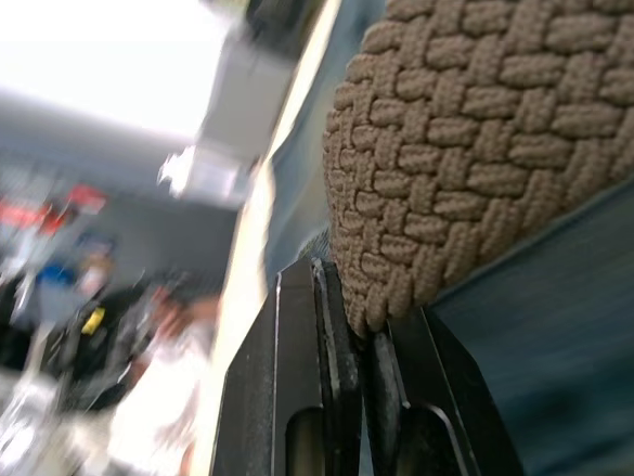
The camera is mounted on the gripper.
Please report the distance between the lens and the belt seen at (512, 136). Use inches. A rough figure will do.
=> Approximately 2in.
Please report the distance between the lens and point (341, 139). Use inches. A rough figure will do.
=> Approximately 3in.
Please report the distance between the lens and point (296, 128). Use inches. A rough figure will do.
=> Approximately 20in.
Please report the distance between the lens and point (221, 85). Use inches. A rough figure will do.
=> Approximately 29in.
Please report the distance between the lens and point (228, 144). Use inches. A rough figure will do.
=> Approximately 32in.
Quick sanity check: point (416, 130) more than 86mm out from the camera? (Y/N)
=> N
